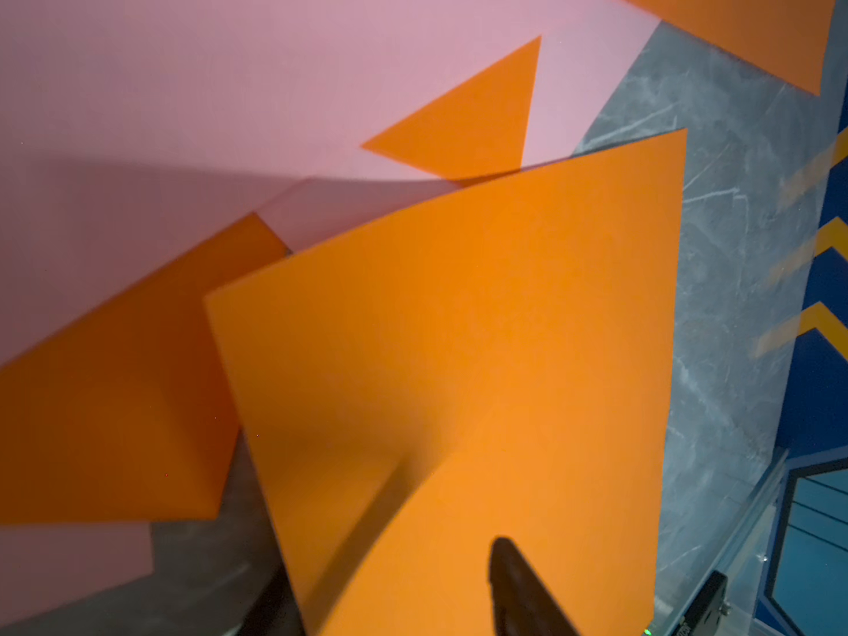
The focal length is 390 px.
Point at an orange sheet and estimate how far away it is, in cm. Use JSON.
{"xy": [97, 431], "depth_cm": 6.8}
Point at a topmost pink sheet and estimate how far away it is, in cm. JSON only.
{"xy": [78, 133], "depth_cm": 5.8}
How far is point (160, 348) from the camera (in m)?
0.07
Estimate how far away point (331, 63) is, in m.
0.08
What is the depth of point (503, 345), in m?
0.12
